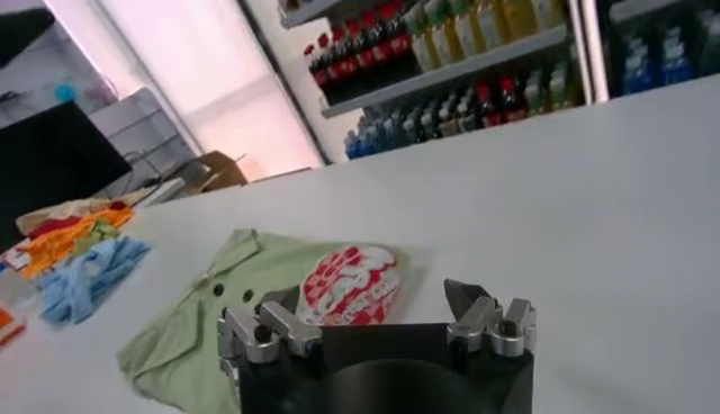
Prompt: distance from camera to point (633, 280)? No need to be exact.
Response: About 10in.

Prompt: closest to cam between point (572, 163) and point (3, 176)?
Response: Point (572, 163).

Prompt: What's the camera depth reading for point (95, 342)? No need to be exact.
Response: About 22in.

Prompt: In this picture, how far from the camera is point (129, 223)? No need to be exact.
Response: About 42in.

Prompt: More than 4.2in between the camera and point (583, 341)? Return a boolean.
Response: True

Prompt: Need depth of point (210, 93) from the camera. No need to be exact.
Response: About 103in.

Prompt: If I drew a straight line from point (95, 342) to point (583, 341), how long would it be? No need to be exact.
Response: About 25in.

